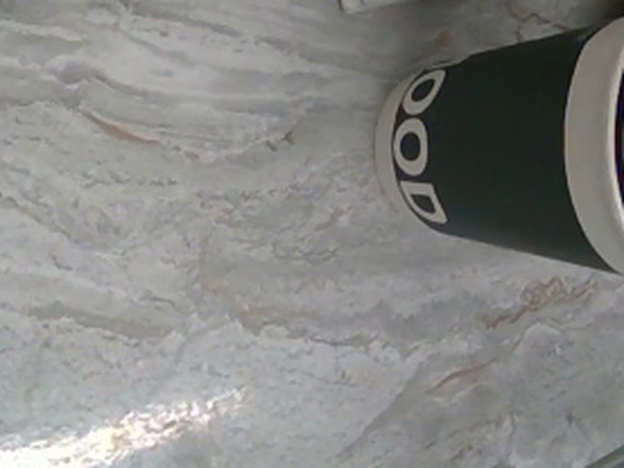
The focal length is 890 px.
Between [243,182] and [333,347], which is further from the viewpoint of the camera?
[333,347]

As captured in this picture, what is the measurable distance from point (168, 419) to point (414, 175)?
0.116 metres

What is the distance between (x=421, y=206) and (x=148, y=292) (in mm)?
102

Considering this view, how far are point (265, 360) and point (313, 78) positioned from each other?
9.9 cm

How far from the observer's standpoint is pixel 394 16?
1.087 feet

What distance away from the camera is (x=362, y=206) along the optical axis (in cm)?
32.8

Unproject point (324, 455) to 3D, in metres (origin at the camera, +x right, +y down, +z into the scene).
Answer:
(0.004, 0.078, 0.326)

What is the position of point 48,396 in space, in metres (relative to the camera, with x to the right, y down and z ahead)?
(-0.076, 0.047, 0.261)

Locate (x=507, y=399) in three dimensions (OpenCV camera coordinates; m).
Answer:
(0.082, 0.068, 0.385)

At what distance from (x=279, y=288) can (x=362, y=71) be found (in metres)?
0.085

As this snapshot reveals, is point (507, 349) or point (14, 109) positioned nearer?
point (14, 109)

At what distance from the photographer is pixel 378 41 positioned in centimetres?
32.7

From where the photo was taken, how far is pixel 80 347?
0.265 m

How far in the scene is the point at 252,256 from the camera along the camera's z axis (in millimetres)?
300

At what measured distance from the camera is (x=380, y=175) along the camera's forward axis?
12.97 inches

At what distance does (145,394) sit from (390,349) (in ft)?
0.333

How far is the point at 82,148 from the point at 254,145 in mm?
61

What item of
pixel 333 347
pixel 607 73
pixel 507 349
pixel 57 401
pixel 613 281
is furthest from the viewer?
pixel 613 281

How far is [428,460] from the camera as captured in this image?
358 millimetres

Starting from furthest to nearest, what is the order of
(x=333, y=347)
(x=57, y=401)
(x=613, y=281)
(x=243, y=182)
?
1. (x=613, y=281)
2. (x=333, y=347)
3. (x=243, y=182)
4. (x=57, y=401)

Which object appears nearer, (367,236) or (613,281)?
(367,236)

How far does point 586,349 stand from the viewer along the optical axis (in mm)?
417

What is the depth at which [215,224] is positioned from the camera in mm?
290
